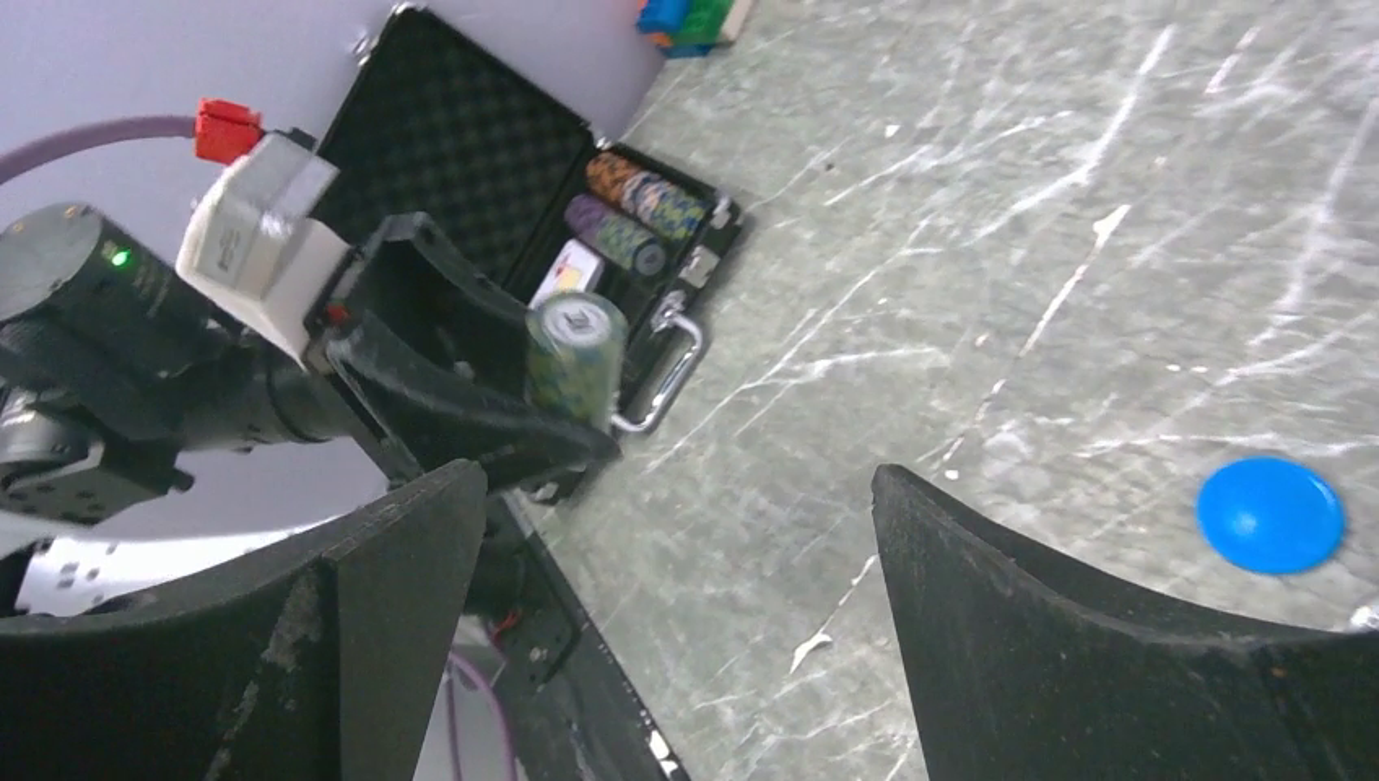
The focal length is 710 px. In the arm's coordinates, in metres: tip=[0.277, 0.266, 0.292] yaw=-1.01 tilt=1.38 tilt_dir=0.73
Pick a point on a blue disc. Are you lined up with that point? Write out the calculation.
Blue disc: pixel (1270, 519)
Where the gripper would land if lowered vertically: (1066, 615)
Offset right in the picture ≈ 0.091 m
Offset up in the picture ≈ 0.032 m
Picture right, in the arm's axes = (cos(yaw), sin(yaw)) = (cos(-1.01), sin(-1.01)) = (0.532, -0.847)
Picture up, in the arm's axes = (-sin(yaw), cos(yaw)) = (0.847, 0.532)
Move = offset right × picture right + offset up × picture up = 0.091 × (0.532, -0.847) + 0.032 × (0.847, 0.532) = (0.076, -0.060) m
New position = tip + move = (0.277, 0.266) + (0.076, -0.060) = (0.353, 0.206) m
Length of the move = √(0.076² + (-0.060)²) = 0.097 m
Lined up (within 0.02 m)? 0.097 ≥ 0.02, so no
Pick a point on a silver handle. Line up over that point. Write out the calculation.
Silver handle: pixel (635, 427)
Where the gripper would land if lowered vertically: (1066, 615)
Offset right in the picture ≈ -0.289 m
Offset up in the picture ≈ 0.167 m
Picture right, in the arm's axes = (cos(yaw), sin(yaw)) = (cos(-1.01), sin(-1.01)) = (0.532, -0.847)
Picture up, in the arm's axes = (-sin(yaw), cos(yaw)) = (0.847, 0.532)
Move = offset right × picture right + offset up × picture up = -0.289 × (0.532, -0.847) + 0.167 × (0.847, 0.532) = (-0.012, 0.334) m
New position = tip + move = (0.277, 0.266) + (-0.012, 0.334) = (0.265, 0.600) m
Length of the move = √((-0.012)² + 0.334²) = 0.334 m
Already lined up (within 0.02 m)? 0.334 ≥ 0.02, so no
